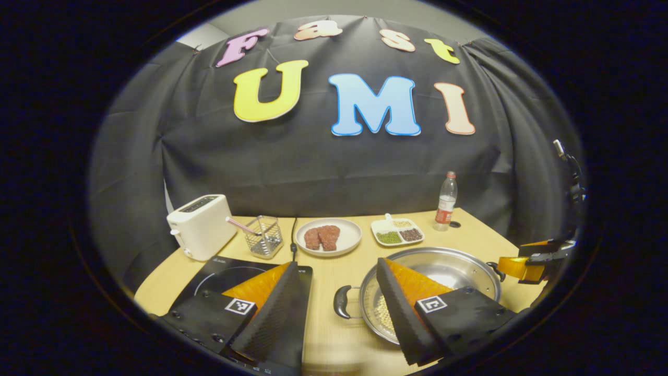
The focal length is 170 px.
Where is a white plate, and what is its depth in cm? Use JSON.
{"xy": [348, 239], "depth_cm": 51.2}
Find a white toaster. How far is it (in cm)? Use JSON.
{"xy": [202, 231], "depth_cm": 37.2}
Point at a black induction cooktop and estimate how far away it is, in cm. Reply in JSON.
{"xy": [226, 272], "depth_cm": 29.7}
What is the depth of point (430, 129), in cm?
56.0
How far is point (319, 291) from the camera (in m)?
0.310
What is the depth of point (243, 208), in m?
0.699
